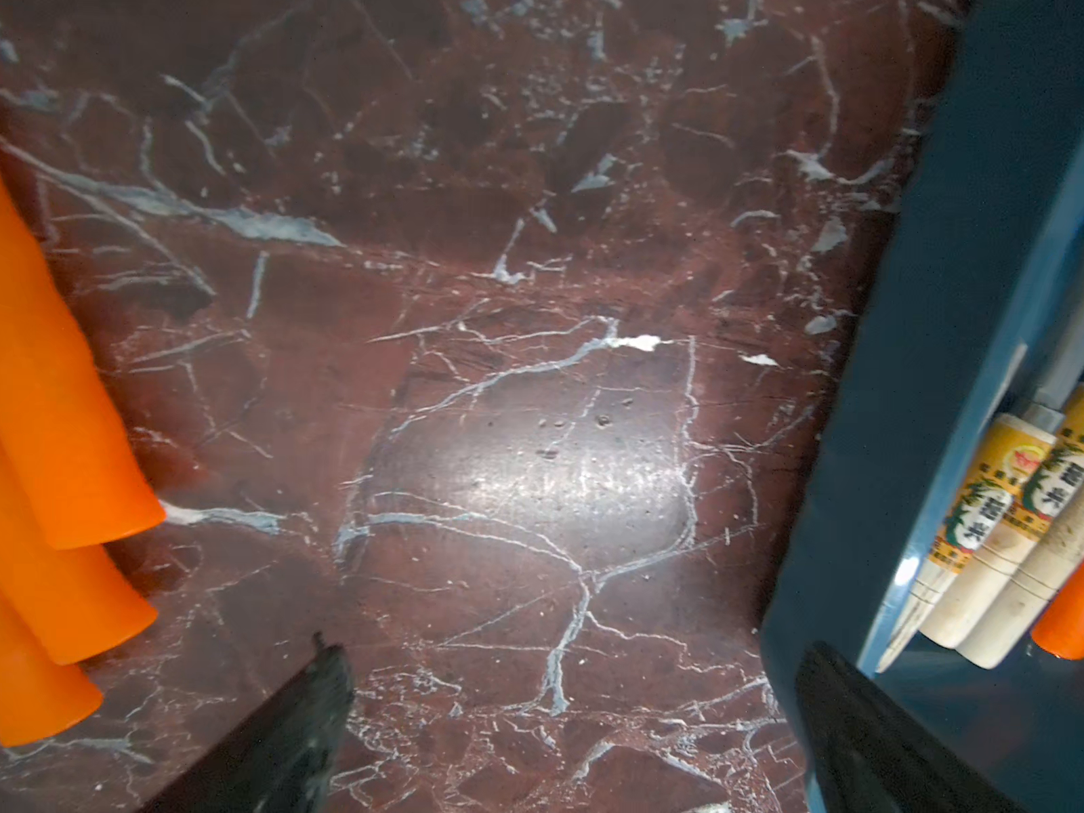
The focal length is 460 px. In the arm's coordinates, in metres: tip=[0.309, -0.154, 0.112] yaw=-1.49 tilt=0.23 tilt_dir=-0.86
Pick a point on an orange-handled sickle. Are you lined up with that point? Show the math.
Orange-handled sickle: at (68, 591)
Spot straight below the gripper: (532, 457)
Gap right in the picture ≈ -0.161 m
Gap up in the picture ≈ -0.027 m
Picture right, in the arm's axes = (cos(yaw), sin(yaw)) = (cos(-1.49), sin(-1.49)) = (0.081, -0.997)
Picture up, in the arm's axes = (-sin(yaw), cos(yaw)) = (0.997, 0.081)
Move = gap right · picture right + gap up · picture up = -0.161 · (0.081, -0.997) + (-0.027) · (0.997, 0.081) = (-0.040, 0.158) m
Target = tip + move = (0.309, -0.154) + (-0.040, 0.158) = (0.269, 0.004) m
Distance to move = √((-0.040)² + 0.158²) = 0.163 m
Lined up (within 0.02 m)? 0.163 ≥ 0.02, so no
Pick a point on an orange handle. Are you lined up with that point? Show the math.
Orange handle: at (59, 425)
Spot straight below the gripper: (532, 457)
Gap right in the picture ≈ -0.143 m
Gap up in the picture ≈ 0.030 m
Picture right, in the arm's axes = (cos(yaw), sin(yaw)) = (cos(-1.49), sin(-1.49)) = (0.081, -0.997)
Picture up, in the arm's axes = (-sin(yaw), cos(yaw)) = (0.997, 0.081)
Move = gap right · picture right + gap up · picture up = -0.143 · (0.081, -0.997) + 0.030 · (0.997, 0.081) = (0.018, 0.145) m
Target = tip + move = (0.309, -0.154) + (0.018, 0.145) = (0.327, -0.009) m
Distance to move = √(0.018² + 0.145²) = 0.146 m
Lined up (within 0.02 m)? 0.146 ≥ 0.02, so no
